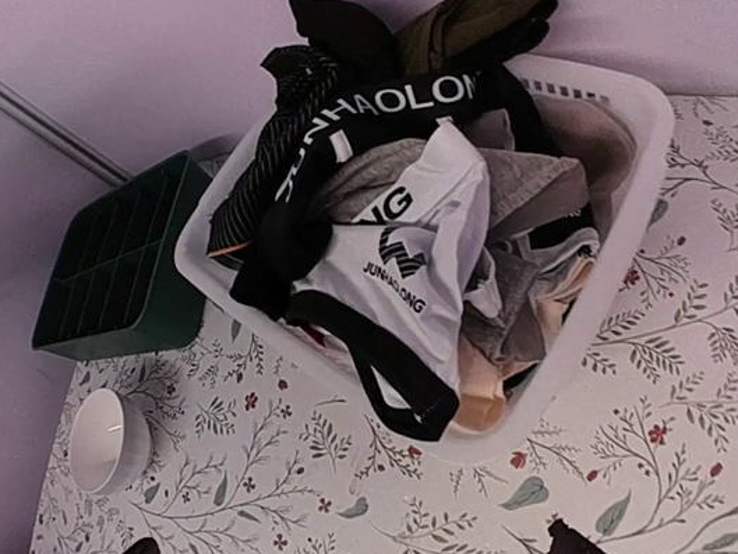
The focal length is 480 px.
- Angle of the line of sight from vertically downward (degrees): 40 deg
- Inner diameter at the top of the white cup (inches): 4.4 in
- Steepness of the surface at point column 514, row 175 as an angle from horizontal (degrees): 31 deg
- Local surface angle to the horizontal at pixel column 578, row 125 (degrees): 44 deg
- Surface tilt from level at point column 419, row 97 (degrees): 51 deg
